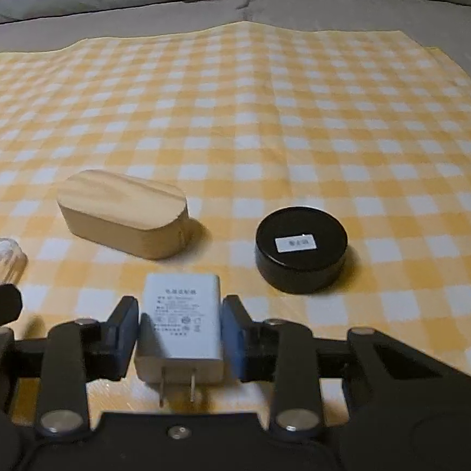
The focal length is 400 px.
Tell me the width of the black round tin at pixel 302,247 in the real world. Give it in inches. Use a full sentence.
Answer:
From the image, the width of the black round tin at pixel 302,247 is estimated at 1.8 in.
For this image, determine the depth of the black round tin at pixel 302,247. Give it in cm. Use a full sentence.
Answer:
Measured from the camera, the black round tin at pixel 302,247 is 19.7 cm away.
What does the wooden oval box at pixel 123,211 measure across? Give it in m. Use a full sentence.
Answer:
The width of the wooden oval box at pixel 123,211 is 0.046 m.
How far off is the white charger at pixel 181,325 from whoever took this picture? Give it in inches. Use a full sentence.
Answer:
The camera is separated from the white charger at pixel 181,325 by 5.4 in.
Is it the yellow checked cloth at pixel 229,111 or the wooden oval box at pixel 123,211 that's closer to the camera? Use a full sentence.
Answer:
For the yellow checked cloth at pixel 229,111 versus the wooden oval box at pixel 123,211, closer to the camera is the wooden oval box.
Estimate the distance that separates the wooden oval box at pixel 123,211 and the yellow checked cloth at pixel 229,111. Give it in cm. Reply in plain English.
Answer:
Straight-line distance, the wooden oval box at pixel 123,211 to the yellow checked cloth at pixel 229,111: 17.5 cm.
